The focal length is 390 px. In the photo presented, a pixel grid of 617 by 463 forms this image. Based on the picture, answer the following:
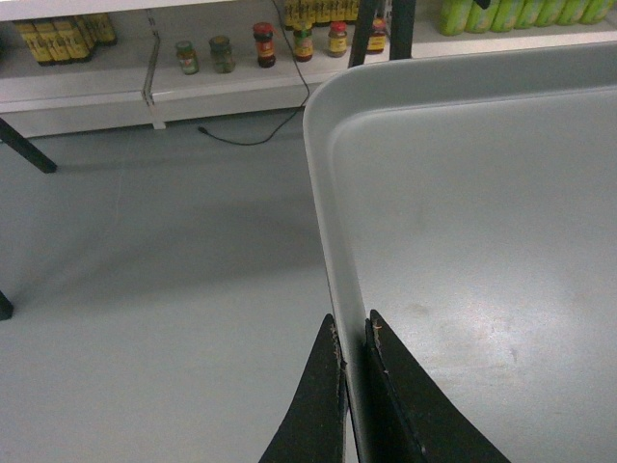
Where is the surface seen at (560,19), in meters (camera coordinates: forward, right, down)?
(1.517, 0.969, -0.869)

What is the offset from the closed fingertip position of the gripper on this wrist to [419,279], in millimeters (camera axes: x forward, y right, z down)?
(12, 22, -11)

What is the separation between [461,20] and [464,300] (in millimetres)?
1651

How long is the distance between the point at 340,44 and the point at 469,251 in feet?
4.641

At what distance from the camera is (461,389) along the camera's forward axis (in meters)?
0.095

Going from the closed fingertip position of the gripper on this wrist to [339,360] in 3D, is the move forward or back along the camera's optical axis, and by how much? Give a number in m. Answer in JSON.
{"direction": "back", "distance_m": 0.023}

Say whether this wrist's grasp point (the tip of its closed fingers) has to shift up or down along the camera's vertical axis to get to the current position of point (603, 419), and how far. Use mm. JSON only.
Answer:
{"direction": "down", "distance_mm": 21}

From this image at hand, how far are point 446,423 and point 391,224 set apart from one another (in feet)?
0.229

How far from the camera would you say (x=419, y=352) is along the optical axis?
0.329 ft

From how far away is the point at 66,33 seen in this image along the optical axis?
130.7cm

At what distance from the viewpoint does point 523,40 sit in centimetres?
146.6

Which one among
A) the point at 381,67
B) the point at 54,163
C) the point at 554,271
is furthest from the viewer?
the point at 54,163

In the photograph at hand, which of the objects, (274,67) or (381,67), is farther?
(274,67)

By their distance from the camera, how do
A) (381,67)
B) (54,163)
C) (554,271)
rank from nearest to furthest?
(554,271) → (381,67) → (54,163)

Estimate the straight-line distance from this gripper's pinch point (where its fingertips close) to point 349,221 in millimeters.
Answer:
37

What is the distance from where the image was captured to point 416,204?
0.419 ft

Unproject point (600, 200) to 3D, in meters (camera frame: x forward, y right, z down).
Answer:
(0.130, 0.097, -0.014)

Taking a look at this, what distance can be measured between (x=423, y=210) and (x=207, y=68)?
1.450 meters

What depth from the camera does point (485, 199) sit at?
0.424ft

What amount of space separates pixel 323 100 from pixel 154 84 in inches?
54.92

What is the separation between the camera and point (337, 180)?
0.434 ft

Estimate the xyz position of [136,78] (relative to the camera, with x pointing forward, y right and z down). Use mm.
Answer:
(1333, -612, -556)

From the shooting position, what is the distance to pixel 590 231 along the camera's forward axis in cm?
12.2

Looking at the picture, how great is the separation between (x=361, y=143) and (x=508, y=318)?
7.7cm

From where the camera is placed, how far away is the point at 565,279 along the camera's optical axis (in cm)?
11.2

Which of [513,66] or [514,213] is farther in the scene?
[513,66]

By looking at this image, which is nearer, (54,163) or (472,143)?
(472,143)
